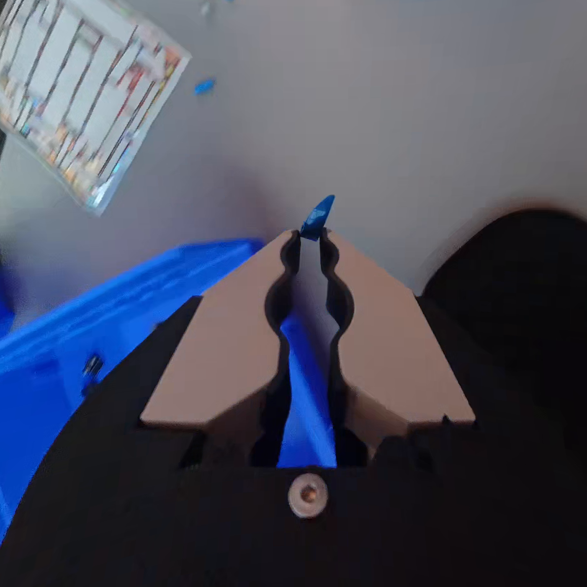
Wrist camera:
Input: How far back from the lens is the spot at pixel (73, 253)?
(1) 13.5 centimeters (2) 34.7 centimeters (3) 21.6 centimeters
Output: 2
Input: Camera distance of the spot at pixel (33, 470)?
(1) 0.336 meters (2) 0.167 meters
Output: 1
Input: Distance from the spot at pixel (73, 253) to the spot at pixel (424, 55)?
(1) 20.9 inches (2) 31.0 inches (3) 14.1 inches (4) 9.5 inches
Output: 3
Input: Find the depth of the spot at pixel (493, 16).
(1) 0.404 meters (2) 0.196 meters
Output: 2
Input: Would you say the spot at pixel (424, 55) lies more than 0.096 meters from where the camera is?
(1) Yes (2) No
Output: 1
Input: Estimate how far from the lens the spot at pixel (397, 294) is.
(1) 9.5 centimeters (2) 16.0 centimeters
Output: 1
